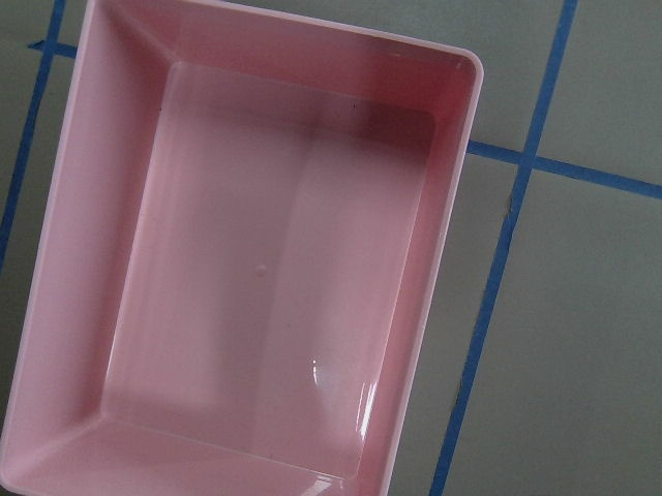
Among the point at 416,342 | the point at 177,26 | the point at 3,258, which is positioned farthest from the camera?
the point at 3,258

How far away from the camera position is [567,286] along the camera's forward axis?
377mm

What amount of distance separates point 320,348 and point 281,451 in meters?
0.090

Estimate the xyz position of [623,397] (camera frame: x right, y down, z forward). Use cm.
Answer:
(23.0, 11.9, 37.6)

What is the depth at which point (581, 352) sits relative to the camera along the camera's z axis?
378mm

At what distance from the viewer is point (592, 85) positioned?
373 mm

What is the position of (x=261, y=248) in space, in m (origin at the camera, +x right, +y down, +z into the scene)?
(-0.058, 0.002, 0.390)

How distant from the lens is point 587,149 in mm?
374

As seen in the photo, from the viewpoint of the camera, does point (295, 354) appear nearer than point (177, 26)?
No

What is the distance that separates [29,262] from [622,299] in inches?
19.20

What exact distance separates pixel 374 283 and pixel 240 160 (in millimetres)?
148

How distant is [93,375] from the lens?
38.6cm

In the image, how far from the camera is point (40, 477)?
0.318m

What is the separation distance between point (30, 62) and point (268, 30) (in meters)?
0.236

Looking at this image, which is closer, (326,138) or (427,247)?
(427,247)

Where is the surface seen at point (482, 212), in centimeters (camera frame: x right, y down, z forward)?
(11.9, -2.7, 38.1)

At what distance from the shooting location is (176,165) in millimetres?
394

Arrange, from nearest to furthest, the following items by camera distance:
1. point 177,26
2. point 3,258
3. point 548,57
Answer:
point 177,26 < point 548,57 < point 3,258

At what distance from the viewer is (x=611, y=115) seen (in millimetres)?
372

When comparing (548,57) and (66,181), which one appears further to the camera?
(548,57)

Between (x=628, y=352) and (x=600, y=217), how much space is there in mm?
109

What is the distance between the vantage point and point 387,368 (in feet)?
1.179

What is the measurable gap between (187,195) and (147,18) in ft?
0.437
